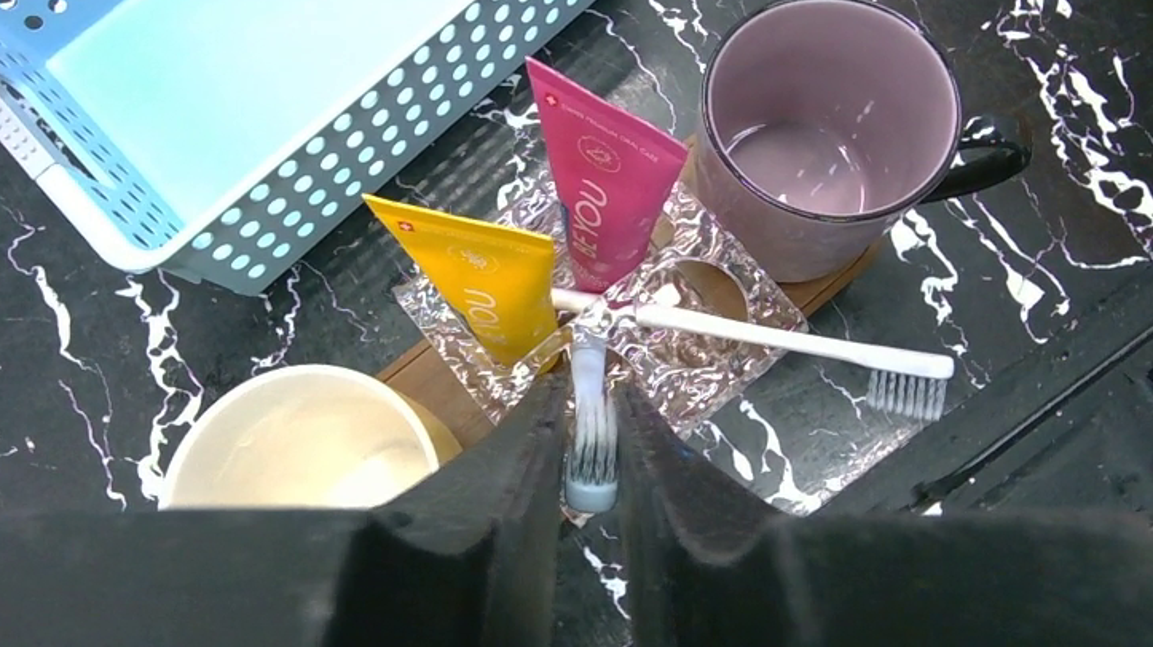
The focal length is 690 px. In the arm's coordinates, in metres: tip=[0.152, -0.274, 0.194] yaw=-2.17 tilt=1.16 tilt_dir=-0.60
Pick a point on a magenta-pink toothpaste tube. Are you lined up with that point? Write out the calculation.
Magenta-pink toothpaste tube: at (602, 180)
Going straight down, the gripper lands at: (587, 396)
Error right in the image ≈ 0.003 m
Error up in the image ≈ 0.065 m
Image right, in the arm's axes = (cos(yaw), sin(yaw)) = (cos(-2.17), sin(-2.17)) = (-0.564, -0.826)
Image up, in the arm's axes = (-sin(yaw), cos(yaw)) = (0.826, -0.564)
Move = error right · image right + error up · image up = 0.003 · (-0.564, -0.826) + 0.065 · (0.826, -0.564) = (0.052, -0.039) m
Goal = tip + move = (0.152, -0.274) + (0.052, -0.039) = (0.204, -0.313) m
Distance to move = √(0.052² + (-0.039)²) = 0.065 m
Lined up (within 0.02 m)? 0.065 ≥ 0.02, so no
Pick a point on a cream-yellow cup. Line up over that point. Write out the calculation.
Cream-yellow cup: at (300, 383)
Going straight down, the gripper lands at: (587, 396)
Error right in the image ≈ -0.086 m
Error up in the image ≈ 0.012 m
Image right, in the arm's axes = (cos(yaw), sin(yaw)) = (cos(-2.17), sin(-2.17)) = (-0.564, -0.826)
Image up, in the arm's axes = (-sin(yaw), cos(yaw)) = (0.826, -0.564)
Move = error right · image right + error up · image up = -0.086 · (-0.564, -0.826) + 0.012 · (0.826, -0.564) = (0.058, 0.064) m
Goal = tip + move = (0.152, -0.274) + (0.058, 0.064) = (0.210, -0.210) m
Distance to move = √(0.058² + 0.064²) = 0.086 m
Lined up already (within 0.02 m)? 0.086 ≥ 0.02, so no
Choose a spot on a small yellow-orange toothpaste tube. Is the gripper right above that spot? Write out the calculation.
Small yellow-orange toothpaste tube: at (477, 284)
Going straight down, the gripper lands at: (587, 396)
Error right in the image ≈ -0.031 m
Error up in the image ≈ 0.037 m
Image right, in the arm's axes = (cos(yaw), sin(yaw)) = (cos(-2.17), sin(-2.17)) = (-0.564, -0.826)
Image up, in the arm's axes = (-sin(yaw), cos(yaw)) = (0.826, -0.564)
Move = error right · image right + error up · image up = -0.031 · (-0.564, -0.826) + 0.037 · (0.826, -0.564) = (0.048, 0.005) m
Goal = tip + move = (0.152, -0.274) + (0.048, 0.005) = (0.200, -0.269) m
Distance to move = √(0.048² + 0.005²) = 0.048 m
Lined up (within 0.02 m)? 0.048 ≥ 0.02, so no
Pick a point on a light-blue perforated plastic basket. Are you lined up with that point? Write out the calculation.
Light-blue perforated plastic basket: at (413, 101)
Going straight down, the gripper lands at: (587, 396)
Error right in the image ≈ -0.083 m
Error up in the image ≈ 0.157 m
Image right, in the arm's axes = (cos(yaw), sin(yaw)) = (cos(-2.17), sin(-2.17)) = (-0.564, -0.826)
Image up, in the arm's axes = (-sin(yaw), cos(yaw)) = (0.826, -0.564)
Move = error right · image right + error up · image up = -0.083 · (-0.564, -0.826) + 0.157 · (0.826, -0.564) = (0.176, -0.020) m
Goal = tip + move = (0.152, -0.274) + (0.176, -0.020) = (0.328, -0.294) m
Distance to move = √(0.176² + (-0.020)²) = 0.177 m
Lined up (within 0.02 m)? 0.177 ≥ 0.02, so no
